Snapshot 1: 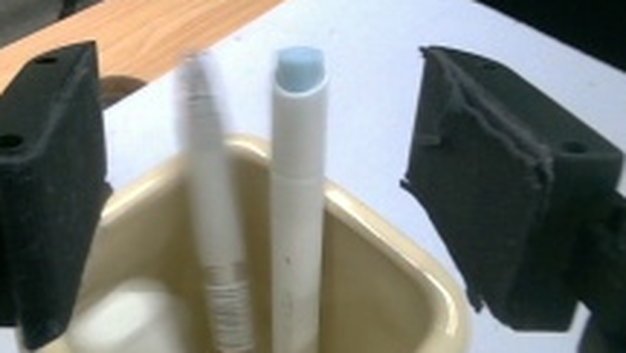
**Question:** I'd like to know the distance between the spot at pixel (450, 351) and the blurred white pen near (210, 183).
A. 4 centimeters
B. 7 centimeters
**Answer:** B.

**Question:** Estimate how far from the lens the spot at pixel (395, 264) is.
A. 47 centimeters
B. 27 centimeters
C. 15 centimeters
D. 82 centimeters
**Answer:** C.

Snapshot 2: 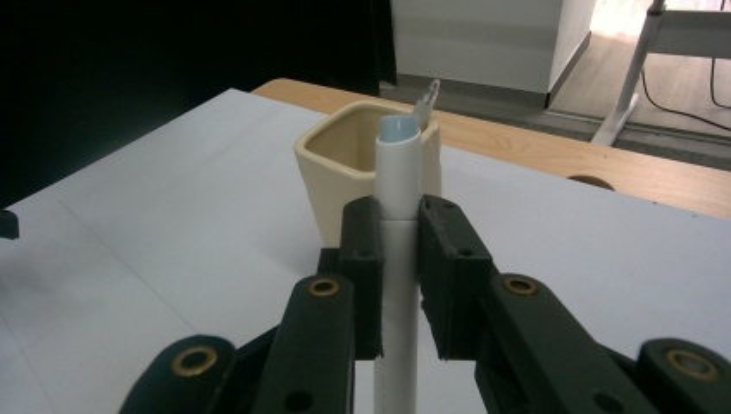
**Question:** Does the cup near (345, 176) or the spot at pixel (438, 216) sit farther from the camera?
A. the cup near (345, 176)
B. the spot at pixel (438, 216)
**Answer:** A.

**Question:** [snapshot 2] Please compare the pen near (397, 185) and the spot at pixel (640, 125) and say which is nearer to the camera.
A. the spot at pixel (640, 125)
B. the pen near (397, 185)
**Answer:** B.

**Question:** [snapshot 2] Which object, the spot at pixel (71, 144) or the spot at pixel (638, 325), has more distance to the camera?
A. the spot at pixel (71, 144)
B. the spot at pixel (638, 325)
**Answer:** A.

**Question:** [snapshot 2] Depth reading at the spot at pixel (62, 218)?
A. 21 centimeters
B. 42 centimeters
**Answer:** B.

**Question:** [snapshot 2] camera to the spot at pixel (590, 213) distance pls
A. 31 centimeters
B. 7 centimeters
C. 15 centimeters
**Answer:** A.

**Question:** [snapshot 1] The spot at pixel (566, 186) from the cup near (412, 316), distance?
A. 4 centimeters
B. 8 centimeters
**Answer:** B.

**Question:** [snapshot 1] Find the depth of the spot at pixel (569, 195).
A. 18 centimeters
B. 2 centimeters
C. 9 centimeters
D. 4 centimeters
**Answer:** C.

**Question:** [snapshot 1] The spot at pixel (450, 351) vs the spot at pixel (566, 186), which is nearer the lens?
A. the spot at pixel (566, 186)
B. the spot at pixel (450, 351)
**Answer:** A.

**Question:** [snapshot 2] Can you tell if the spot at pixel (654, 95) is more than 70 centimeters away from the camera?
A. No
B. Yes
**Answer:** B.

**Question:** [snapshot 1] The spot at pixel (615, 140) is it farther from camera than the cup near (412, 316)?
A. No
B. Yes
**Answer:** B.

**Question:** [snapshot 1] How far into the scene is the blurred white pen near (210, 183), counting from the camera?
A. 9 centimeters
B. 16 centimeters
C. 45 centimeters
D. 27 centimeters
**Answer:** B.

